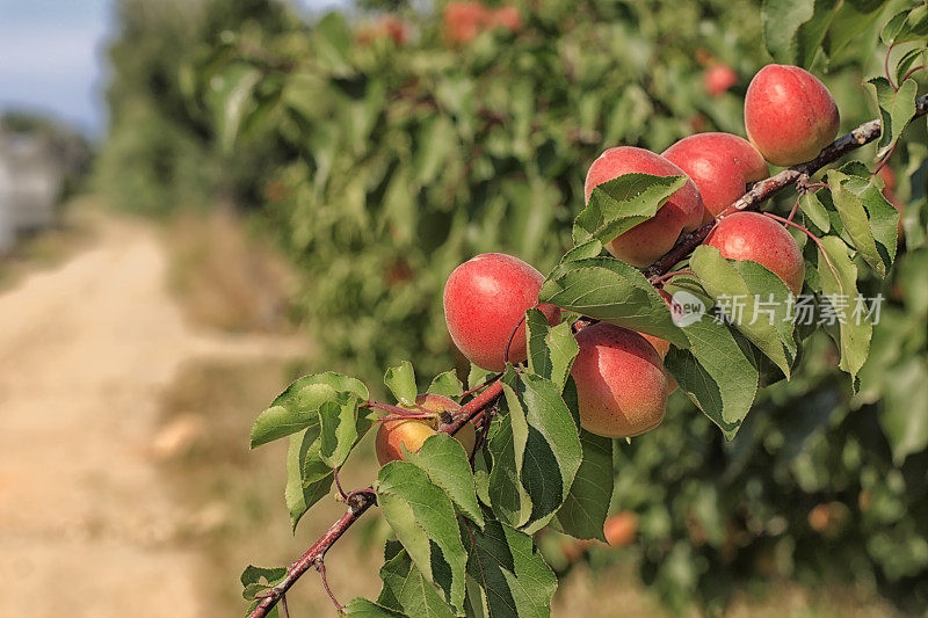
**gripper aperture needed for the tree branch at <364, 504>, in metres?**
0.009 m

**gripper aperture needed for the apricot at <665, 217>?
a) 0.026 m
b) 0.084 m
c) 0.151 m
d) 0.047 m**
d

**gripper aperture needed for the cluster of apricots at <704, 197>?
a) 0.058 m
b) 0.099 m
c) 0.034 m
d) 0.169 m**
b

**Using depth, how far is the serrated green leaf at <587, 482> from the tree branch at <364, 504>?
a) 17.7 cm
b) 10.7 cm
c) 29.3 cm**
b

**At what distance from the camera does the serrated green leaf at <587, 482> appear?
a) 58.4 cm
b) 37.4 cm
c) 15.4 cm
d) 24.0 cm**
a

